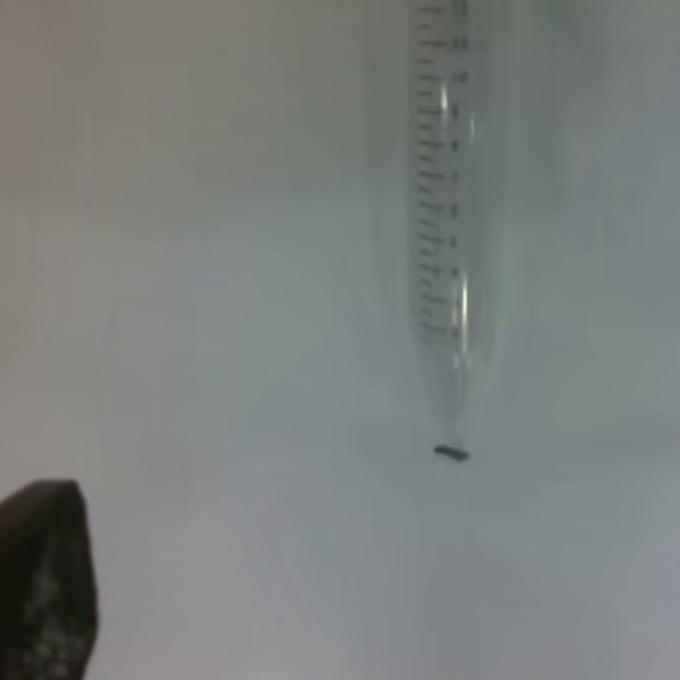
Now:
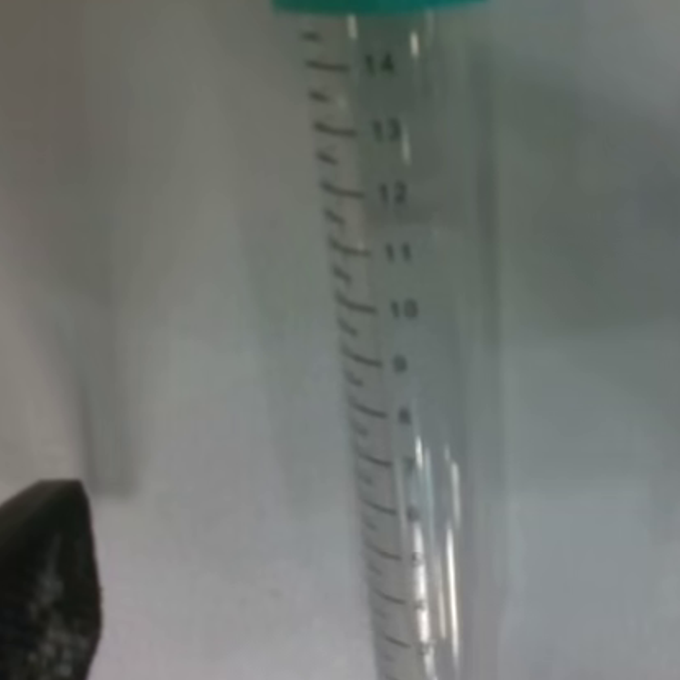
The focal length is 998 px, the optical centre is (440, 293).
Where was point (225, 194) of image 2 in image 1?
[366, 42]
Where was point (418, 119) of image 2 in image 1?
[476, 2]
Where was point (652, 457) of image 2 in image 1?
[598, 217]
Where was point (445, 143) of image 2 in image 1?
[490, 18]
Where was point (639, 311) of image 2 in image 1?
[593, 124]
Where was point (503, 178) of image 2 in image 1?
[521, 40]
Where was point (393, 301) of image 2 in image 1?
[454, 106]
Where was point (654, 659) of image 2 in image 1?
[595, 354]
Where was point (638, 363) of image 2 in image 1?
[591, 157]
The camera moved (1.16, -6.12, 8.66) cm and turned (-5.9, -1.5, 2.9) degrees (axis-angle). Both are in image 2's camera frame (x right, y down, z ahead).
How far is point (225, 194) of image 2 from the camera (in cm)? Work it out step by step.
Match in image 1: (366, 42)
Lens distortion: small
Corrected for the turn = (366, 42) rotated by (5.9, 1.5, -2.9) degrees = (375, -66)
Parallax in y = -66 - 194 = -260 px
Pixels from centre = -66 - 293 = -359 px
Depth = (focal length × move down - pixels from centre × move ahead) / parallax = (998 × (-6.12) - (-359) × 8.66) / (-260) = (-6107.76 - (-3108.94)) / (-260) = -2998.82 / (-260) = 11.5 cm
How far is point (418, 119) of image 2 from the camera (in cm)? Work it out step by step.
Match in image 1: (476, 2)
Lens distortion: small
Corrected for the turn = (476, 2) rotated by (5.9, 1.5, -2.9) degrees = (486, -116)
Parallax in y = -116 - 119 = -235 px
Pixels from centre = -116 - 293 = -409 px
Depth = (focal length × move down - pixels from centre × move ahead) / parallax = (998 × (-6.12) - (-409) × 8.66) / (-235) = (-6107.76 - (-3541.94)) / (-235) = -2565.82 / (-235) = 10.9 cm
